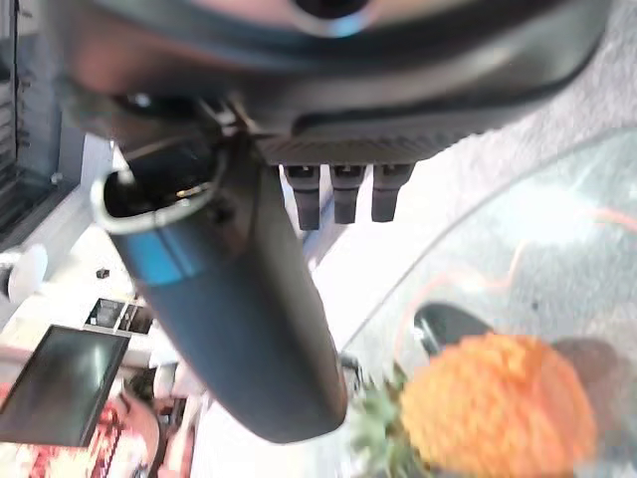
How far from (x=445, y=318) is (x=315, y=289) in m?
0.29

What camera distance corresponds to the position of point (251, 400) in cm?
6.0

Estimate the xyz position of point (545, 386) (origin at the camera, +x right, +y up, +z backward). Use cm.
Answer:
(13.0, -7.9, -17.2)

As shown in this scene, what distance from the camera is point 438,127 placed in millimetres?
53

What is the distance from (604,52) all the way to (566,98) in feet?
0.27

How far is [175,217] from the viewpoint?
42 mm

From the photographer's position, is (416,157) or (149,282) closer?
(149,282)

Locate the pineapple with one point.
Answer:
[498,410]

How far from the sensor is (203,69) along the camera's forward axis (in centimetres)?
4.1

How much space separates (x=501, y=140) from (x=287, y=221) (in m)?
0.73

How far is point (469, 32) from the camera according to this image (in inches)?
1.51

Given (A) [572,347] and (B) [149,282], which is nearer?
(B) [149,282]

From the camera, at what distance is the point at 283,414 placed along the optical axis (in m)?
0.07

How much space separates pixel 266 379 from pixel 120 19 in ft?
0.19

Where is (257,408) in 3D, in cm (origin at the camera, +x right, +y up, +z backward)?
(-1.2, -3.3, -6.2)

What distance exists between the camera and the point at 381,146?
70 millimetres

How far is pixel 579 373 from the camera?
0.21 metres
